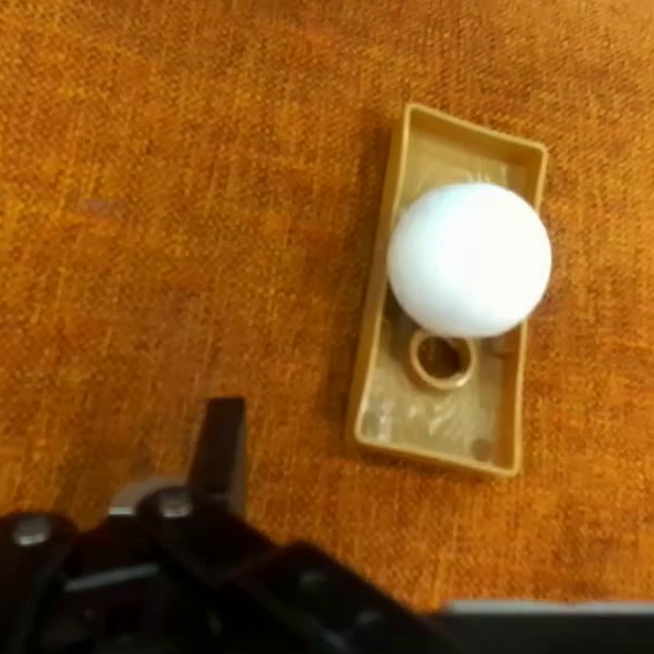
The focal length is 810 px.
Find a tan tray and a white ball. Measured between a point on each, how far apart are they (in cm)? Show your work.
Tan tray: pixel (440, 416), depth: about 19.5 cm
White ball: pixel (470, 245), depth: about 17.8 cm
Offset in the image plane: about 4.0 cm
Depth offset = 19.5 - 17.8 = 1.7 cm
Distance = sqrt(offset in the image plane^2 + depth offset^2) = sqrt(4.0^2 + 1.7^2) = 4.3 cm
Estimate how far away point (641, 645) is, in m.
0.091
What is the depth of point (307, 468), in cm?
18.6
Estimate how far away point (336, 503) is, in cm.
18.6
